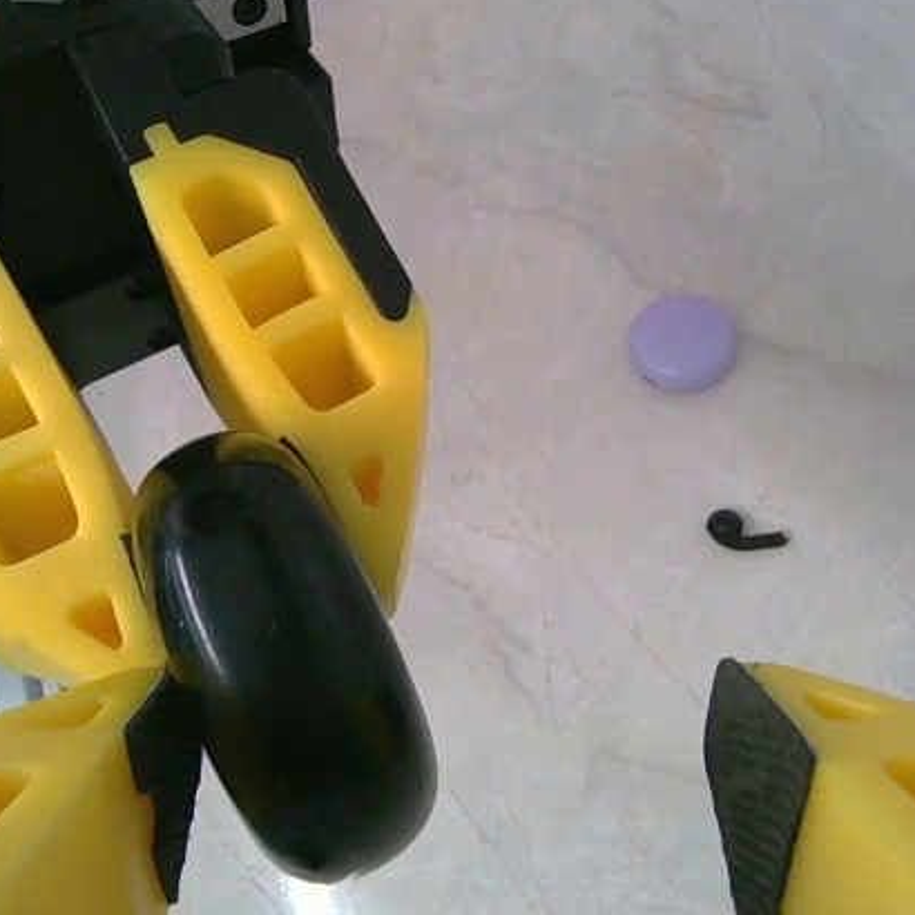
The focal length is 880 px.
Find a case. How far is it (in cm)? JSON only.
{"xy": [284, 672], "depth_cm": 7.7}
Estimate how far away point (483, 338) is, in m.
0.464
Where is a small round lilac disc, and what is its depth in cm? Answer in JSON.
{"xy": [686, 342], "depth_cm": 40.7}
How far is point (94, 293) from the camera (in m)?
0.146
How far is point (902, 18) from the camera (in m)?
0.488
